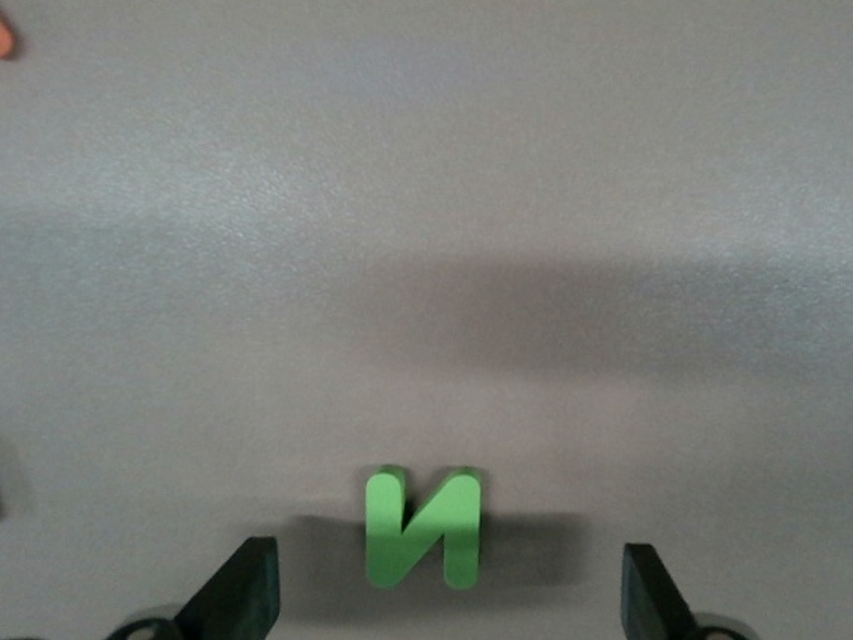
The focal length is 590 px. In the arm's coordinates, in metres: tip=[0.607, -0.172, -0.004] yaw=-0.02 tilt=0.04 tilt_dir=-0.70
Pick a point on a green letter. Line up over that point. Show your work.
Green letter: pixel (450, 512)
Going straight down, the gripper lands at: (451, 570)
Error right in the picture ~ 0.001 m
Error up in the picture ~ 0.020 m
Picture right, in the arm's axes = (cos(yaw), sin(yaw)) = (cos(-0.02), sin(-0.02)) = (1.000, -0.020)
Picture up, in the arm's axes = (-sin(yaw), cos(yaw)) = (0.020, 1.000)
Move = error right * picture right + error up * picture up = 0.001 * (1.000, -0.020) + 0.020 * (0.020, 1.000) = (0.001, 0.020) m
Target = tip + move = (0.607, -0.172) + (0.001, 0.020) = (0.608, -0.152) m
Distance to move = sqrt(0.001**2 + 0.020**2) = 0.02002 m
Lined up before the move (within 0.02 m)? 0.02002 >= 0.02, so no
